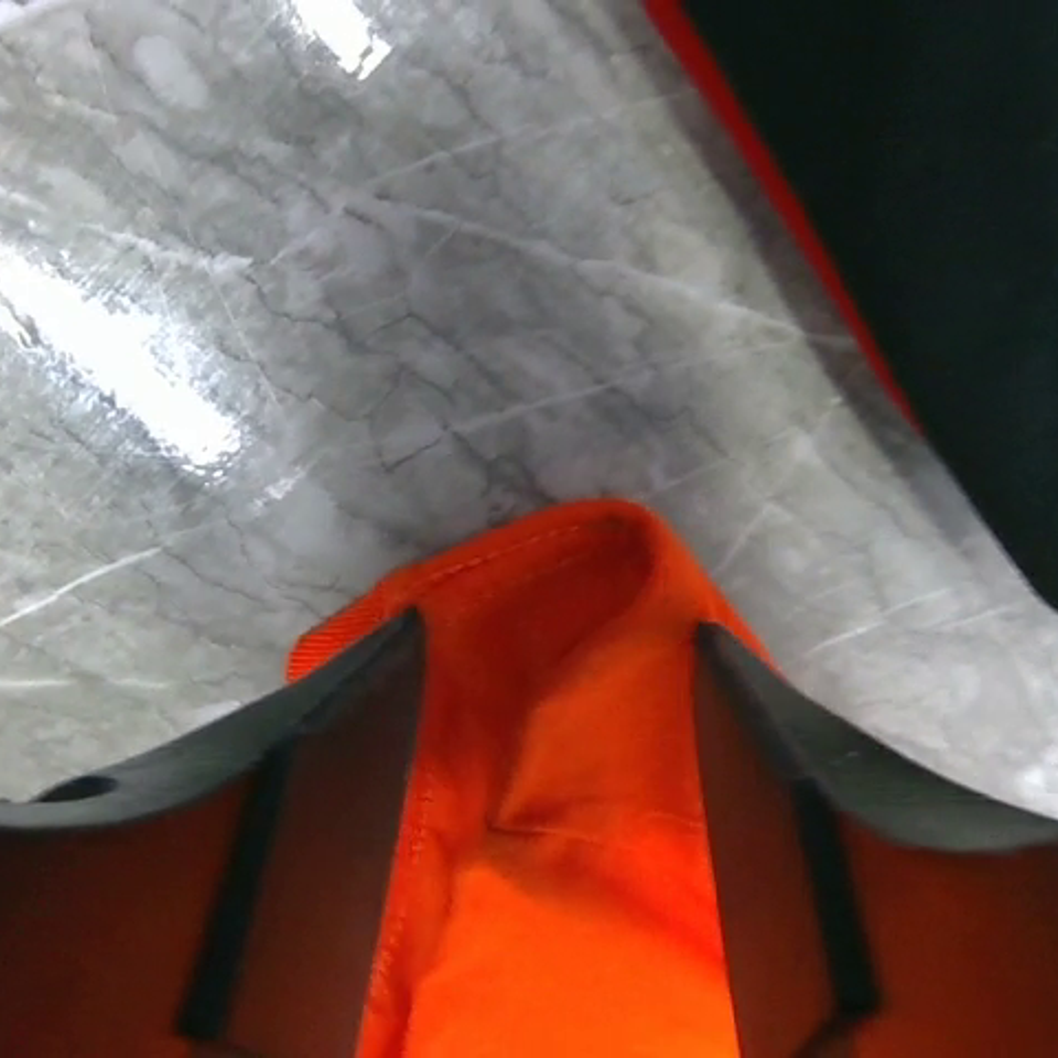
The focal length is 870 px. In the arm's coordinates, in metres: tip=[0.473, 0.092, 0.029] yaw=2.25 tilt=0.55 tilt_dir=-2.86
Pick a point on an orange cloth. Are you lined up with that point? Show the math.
Orange cloth: pixel (552, 902)
Spot straight below the gripper: (554, 633)
Gap right in the picture ≈ -0.003 m
Gap up in the picture ≈ -0.053 m
Picture right, in the arm's axes = (cos(yaw), sin(yaw)) = (cos(2.25), sin(2.25)) = (-0.628, 0.778)
Picture up, in the arm's axes = (-sin(yaw), cos(yaw)) = (-0.778, -0.628)
Move = gap right × picture right + gap up × picture up = -0.003 × (-0.628, 0.778) + (-0.053) × (-0.778, -0.628) = (0.043, 0.031) m
Target = tip + move = (0.473, 0.092) + (0.043, 0.031) = (0.516, 0.123) m
Distance to move = √(0.043² + 0.031²) = 0.053 m
Lined up (within 0.02 m)? 0.053 ≥ 0.02, so no
